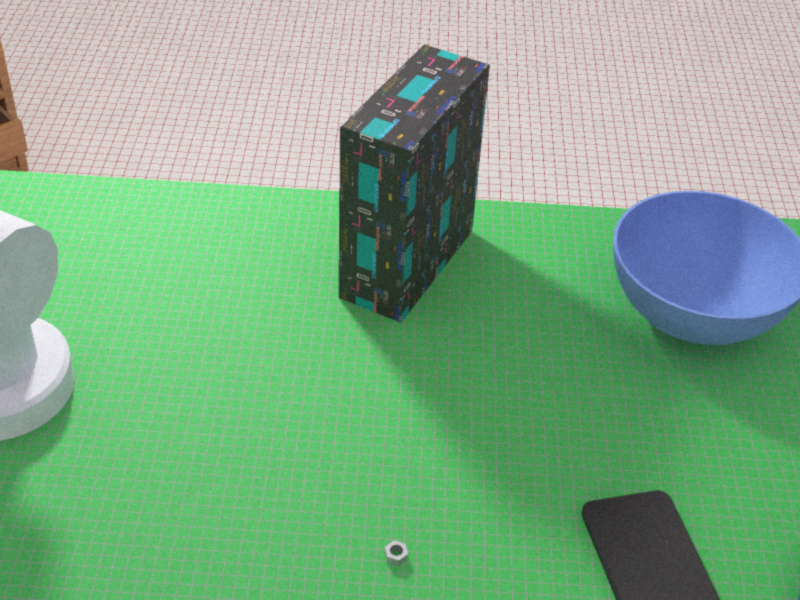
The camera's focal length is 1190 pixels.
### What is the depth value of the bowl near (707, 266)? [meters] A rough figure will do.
about 1.16m

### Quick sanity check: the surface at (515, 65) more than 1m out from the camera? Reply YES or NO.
YES

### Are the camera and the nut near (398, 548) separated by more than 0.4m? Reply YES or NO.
YES

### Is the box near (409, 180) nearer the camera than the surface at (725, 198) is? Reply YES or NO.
YES

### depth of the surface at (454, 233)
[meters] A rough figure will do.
about 1.15m

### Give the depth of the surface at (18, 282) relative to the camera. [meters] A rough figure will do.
about 0.91m

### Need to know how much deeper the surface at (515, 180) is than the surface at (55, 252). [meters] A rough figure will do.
about 1.54m

